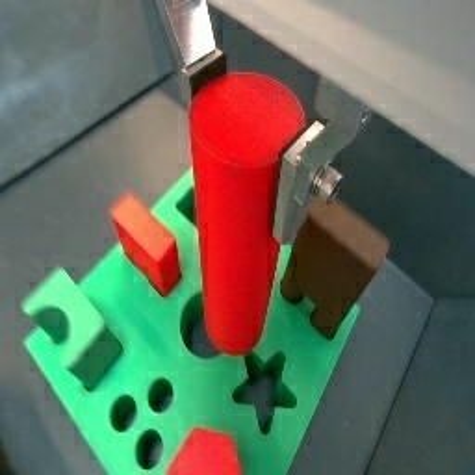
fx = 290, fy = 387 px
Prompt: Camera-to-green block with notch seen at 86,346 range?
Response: The depth is 214 mm.

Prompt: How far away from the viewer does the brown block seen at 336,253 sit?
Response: Approximately 214 mm.

